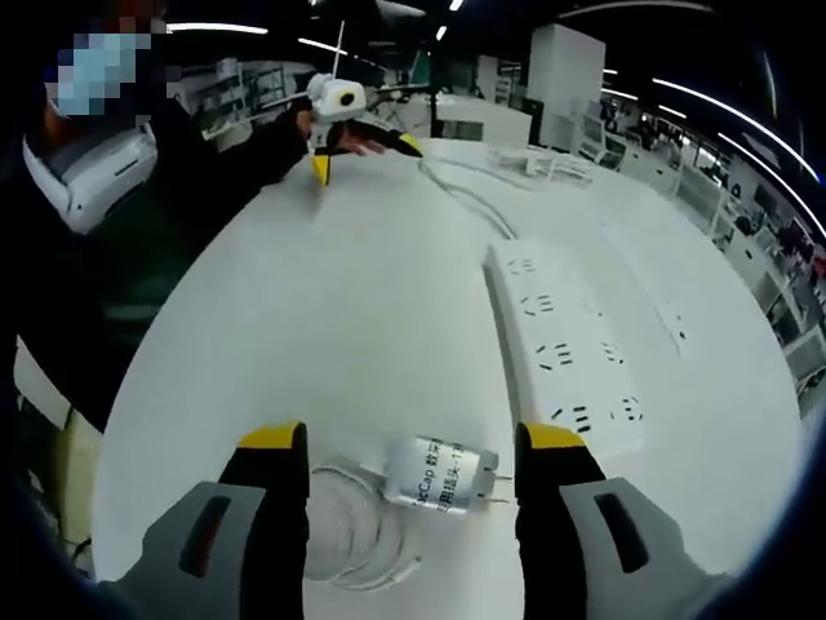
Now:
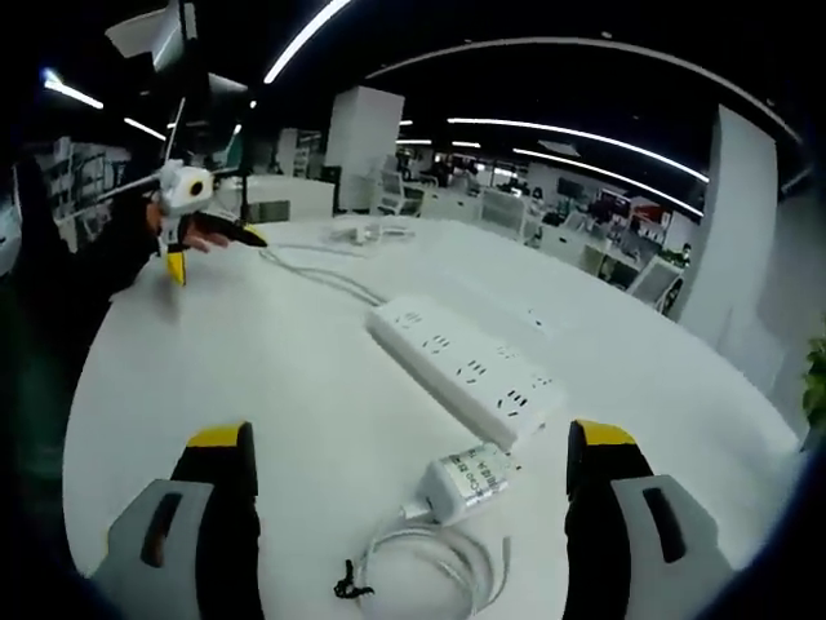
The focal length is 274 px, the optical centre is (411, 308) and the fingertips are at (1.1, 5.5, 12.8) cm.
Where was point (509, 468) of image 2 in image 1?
[475, 496]
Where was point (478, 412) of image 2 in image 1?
[529, 410]
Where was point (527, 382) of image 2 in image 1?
[607, 407]
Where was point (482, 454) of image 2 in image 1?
[466, 460]
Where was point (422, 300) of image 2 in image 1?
[554, 250]
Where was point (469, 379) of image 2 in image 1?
[545, 363]
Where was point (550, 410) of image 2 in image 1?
[618, 452]
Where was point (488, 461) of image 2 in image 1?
[463, 473]
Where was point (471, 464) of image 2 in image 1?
[443, 463]
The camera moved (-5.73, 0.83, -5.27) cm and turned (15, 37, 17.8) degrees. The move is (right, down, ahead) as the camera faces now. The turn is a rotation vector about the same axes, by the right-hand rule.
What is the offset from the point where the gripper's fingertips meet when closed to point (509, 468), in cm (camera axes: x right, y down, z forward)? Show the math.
Match in image 1: (475, 496)
Lens distortion: large, but it has little effect on this depth
Without the rotation = (475, 496) rotated by (-15, -37, -17.8) degrees = (370, 616)
Disparity in y = 616 - 468 = 148 px
Pixels from centre = 616 - 308 = 308 px
Depth = (focal length * move down - pixels from centre * move ahead) / disparity = (274 * 0.83 - 308 * (-5.27)) / 148 = (227.42 - (-1623.16)) / 148 = 1850.58 / 148 = 12.5 cm
Right of the camera ~ 5.4 cm
Down from the camera ~ 8.8 cm
From the fingertips = (right, down, depth) - fingertips = (5.4, 8.8, 12.5) - (1.1, 5.5, 12.8) = (4.3, 3.3, -0.3) cm
Between the fingers? no
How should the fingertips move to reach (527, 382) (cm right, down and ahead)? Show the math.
Match in image 1: (607, 407)
Lens distortion: too large to triangulate
Depth ~ 21.3 cm
Right of the camera ~ 9.8 cm
Down from the camera ~ 6.3 cm
From the fingertips = (right, down, depth) - fingertips = (9.8, 6.3, 21.3) - (1.1, 5.5, 12.8) = (8.7, 0.8, 8.5) cm
Between the fingers? no
